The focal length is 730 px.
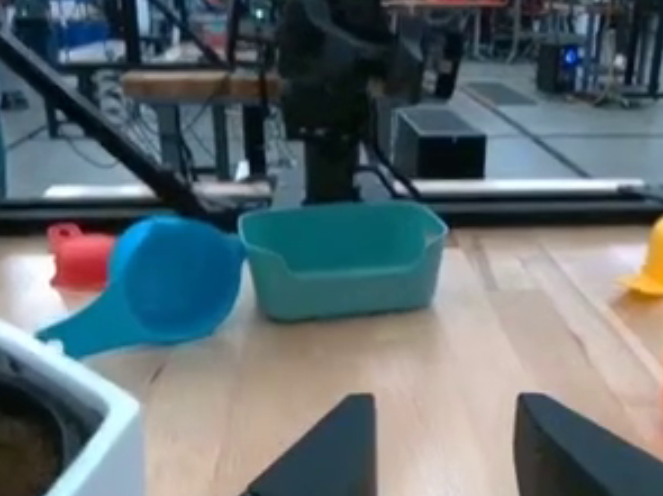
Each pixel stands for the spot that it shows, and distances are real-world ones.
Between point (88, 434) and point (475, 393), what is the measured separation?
0.296m

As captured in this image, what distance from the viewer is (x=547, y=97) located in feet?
19.646

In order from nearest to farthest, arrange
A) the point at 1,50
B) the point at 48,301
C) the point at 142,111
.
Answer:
the point at 48,301, the point at 1,50, the point at 142,111

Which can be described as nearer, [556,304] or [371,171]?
[556,304]

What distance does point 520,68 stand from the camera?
19.781ft

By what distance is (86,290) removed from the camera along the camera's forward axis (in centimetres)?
61.4

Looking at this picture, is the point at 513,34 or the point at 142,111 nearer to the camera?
the point at 142,111

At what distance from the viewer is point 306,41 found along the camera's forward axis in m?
0.538

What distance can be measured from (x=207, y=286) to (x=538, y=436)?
1.468 ft

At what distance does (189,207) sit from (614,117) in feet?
17.600

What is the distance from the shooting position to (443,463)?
37.1 centimetres

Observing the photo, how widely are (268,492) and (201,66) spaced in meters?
2.179

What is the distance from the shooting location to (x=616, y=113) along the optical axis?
5.629m

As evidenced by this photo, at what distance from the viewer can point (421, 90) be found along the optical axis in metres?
0.531

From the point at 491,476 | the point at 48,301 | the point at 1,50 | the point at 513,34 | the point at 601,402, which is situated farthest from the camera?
the point at 513,34

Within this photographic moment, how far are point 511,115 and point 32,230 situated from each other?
16.890ft

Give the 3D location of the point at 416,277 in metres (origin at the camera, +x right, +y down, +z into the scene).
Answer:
(0.066, 0.023, 0.547)

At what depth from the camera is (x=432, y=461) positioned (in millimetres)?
374

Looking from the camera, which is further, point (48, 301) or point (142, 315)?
point (48, 301)

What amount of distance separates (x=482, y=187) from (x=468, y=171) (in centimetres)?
194.3

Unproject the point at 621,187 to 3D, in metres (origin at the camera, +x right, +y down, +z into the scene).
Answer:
(0.334, -0.070, 0.812)

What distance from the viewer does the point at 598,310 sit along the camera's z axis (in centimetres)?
55.0

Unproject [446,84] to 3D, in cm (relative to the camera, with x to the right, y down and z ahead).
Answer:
(9.4, -13.1, 58.6)
